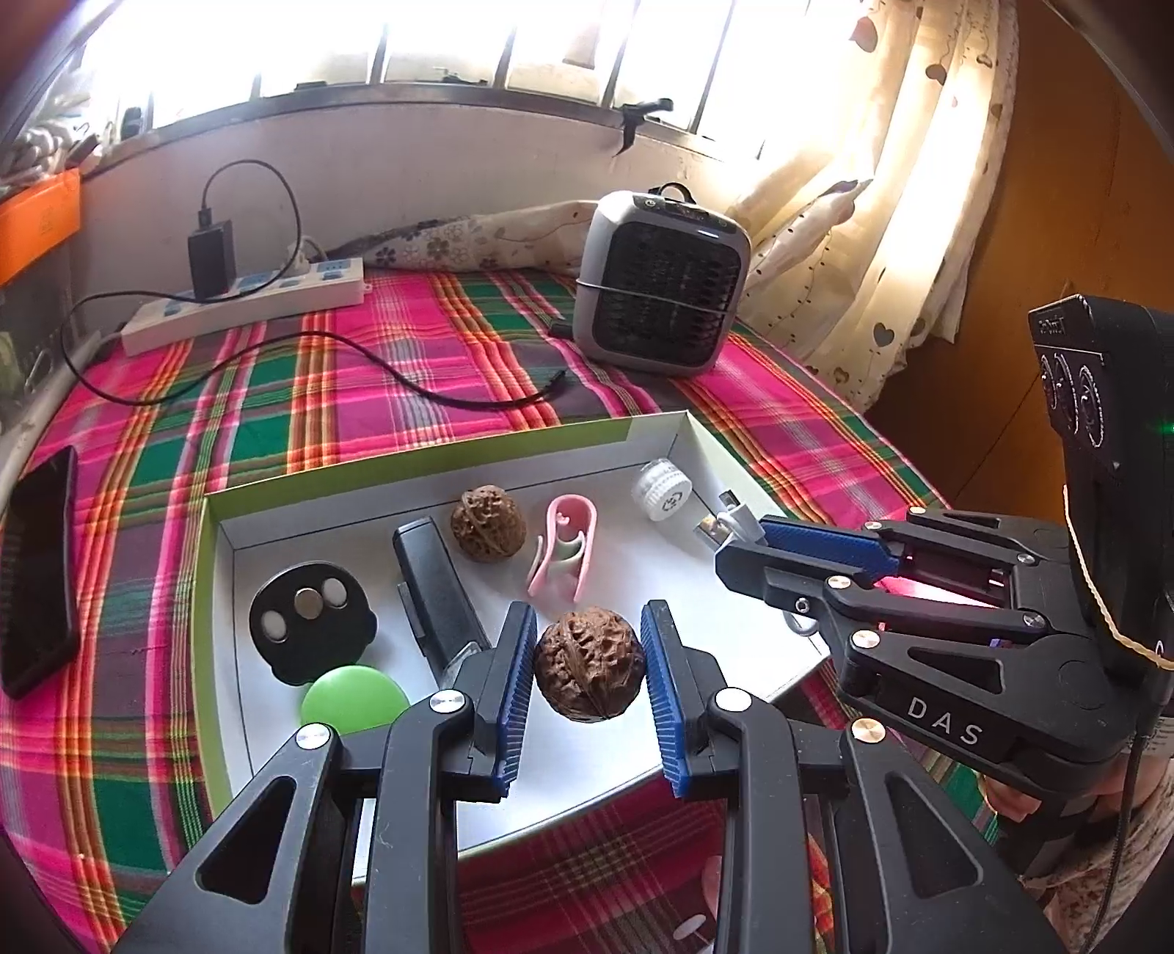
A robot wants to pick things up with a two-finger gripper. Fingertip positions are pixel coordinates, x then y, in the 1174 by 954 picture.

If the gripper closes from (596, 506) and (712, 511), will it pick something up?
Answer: No

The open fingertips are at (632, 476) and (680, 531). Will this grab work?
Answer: Yes

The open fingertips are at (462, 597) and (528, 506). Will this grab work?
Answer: Yes

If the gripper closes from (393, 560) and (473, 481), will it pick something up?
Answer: No

